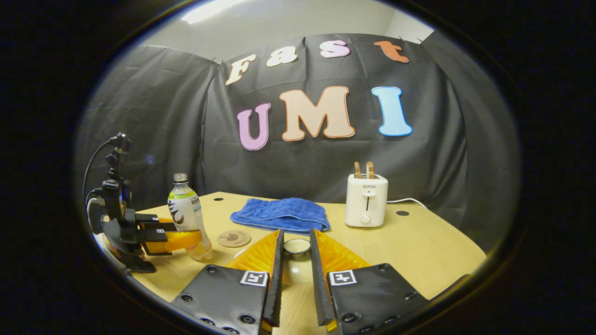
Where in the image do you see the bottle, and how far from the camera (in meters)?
[188,214], 0.195 meters

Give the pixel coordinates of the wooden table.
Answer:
[419, 251]

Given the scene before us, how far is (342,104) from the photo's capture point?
2.187ft

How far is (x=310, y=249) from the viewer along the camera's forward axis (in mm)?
117

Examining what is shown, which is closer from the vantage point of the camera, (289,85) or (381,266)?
(381,266)

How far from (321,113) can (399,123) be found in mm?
395

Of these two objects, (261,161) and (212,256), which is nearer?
(212,256)

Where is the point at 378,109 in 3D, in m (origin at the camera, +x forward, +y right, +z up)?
(0.598, 0.386, 0.340)

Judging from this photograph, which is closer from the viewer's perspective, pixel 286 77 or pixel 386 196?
pixel 386 196

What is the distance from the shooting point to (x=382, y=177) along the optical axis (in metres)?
0.447

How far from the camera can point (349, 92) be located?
25.53 inches

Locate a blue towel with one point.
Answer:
(279, 214)

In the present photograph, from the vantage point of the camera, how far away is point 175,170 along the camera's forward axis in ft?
2.779

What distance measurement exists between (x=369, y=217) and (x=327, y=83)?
77.2cm

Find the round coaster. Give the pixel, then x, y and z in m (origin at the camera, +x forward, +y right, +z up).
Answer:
(234, 238), at (0.330, -0.171, -0.201)

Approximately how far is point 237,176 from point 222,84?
0.933 metres

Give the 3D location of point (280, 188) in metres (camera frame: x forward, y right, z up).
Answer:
(0.831, -0.109, -0.113)

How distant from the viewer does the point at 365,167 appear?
650mm

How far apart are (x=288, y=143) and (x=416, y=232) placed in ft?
2.395

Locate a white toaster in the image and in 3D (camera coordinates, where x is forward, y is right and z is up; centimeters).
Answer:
(366,200), at (38.2, 18.9, -9.3)

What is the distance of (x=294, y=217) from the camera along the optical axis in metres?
0.429

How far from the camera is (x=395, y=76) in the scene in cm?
51.6
